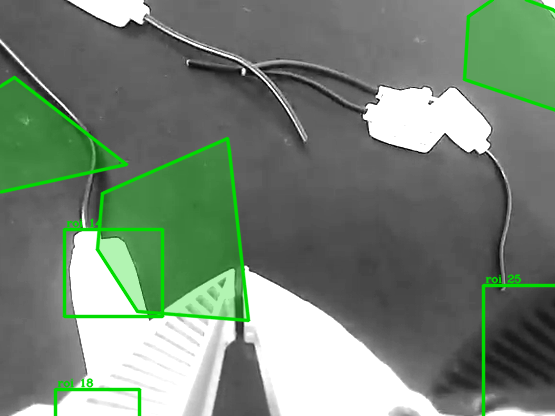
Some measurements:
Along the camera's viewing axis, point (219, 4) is 311 millimetres out.
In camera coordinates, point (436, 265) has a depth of 279 millimetres.
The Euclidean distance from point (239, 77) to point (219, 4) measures 67 millimetres.
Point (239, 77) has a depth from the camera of 285 millimetres.
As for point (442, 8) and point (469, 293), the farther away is point (442, 8).
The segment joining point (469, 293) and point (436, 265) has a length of 27 millimetres.
